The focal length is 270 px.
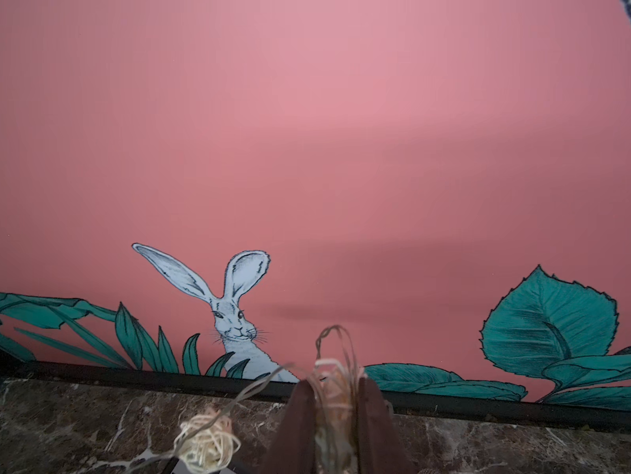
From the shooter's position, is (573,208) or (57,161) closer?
(573,208)

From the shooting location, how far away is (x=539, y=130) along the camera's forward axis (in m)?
0.190

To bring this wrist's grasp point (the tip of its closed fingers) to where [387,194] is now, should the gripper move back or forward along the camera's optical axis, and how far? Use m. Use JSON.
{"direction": "forward", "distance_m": 0.148}

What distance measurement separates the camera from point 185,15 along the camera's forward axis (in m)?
0.188

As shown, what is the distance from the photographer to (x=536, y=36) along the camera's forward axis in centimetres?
16.2

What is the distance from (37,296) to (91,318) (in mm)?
76

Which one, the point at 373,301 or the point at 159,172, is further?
the point at 373,301

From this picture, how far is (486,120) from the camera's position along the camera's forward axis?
193 mm

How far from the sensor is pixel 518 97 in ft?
0.595

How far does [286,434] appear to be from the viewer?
0.225ft

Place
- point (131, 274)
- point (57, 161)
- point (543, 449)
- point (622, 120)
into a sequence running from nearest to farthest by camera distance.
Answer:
1. point (543, 449)
2. point (622, 120)
3. point (57, 161)
4. point (131, 274)

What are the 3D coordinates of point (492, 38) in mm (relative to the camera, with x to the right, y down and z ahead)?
(114, -119, 166)

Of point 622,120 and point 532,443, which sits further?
point 622,120

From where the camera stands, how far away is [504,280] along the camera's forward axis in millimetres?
278

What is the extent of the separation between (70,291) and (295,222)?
0.370m

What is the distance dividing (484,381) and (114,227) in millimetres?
552

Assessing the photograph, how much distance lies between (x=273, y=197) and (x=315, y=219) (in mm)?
46

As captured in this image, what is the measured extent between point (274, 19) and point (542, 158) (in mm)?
222

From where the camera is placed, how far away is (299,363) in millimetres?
449

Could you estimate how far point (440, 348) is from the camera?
369mm

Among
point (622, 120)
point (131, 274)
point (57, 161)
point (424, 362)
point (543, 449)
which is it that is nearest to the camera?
point (543, 449)

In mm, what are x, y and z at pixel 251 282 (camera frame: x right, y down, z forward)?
(-81, 55, 345)

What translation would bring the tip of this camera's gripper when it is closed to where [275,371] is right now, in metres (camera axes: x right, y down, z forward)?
(-0.073, 0.161, 0.358)

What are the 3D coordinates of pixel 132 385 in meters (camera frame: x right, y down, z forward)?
(-0.343, 0.262, 0.516)

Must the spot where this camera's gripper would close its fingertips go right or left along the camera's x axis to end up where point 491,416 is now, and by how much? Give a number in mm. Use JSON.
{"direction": "right", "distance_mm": 47}

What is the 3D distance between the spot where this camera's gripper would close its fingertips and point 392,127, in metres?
0.184

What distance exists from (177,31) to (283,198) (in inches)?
5.38
